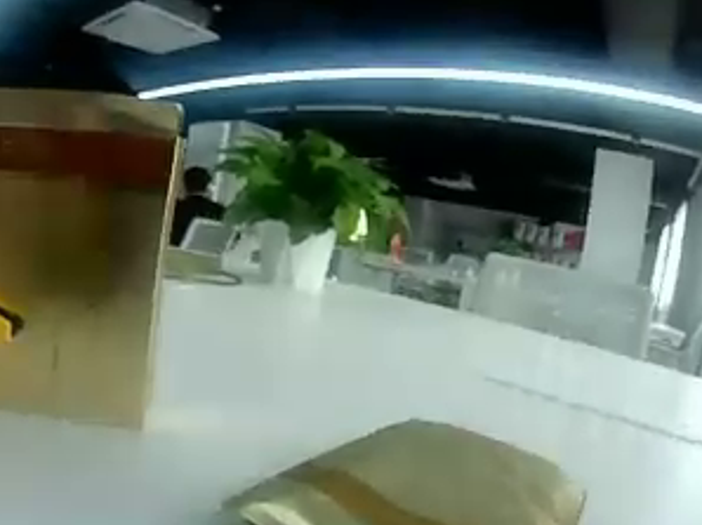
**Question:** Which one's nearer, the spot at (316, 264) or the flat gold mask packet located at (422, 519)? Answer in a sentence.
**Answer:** That's the flat gold mask packet located at (422, 519).

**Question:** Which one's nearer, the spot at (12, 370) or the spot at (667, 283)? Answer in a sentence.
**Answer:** That's the spot at (12, 370).

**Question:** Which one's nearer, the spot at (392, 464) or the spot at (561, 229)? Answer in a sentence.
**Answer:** That's the spot at (392, 464).

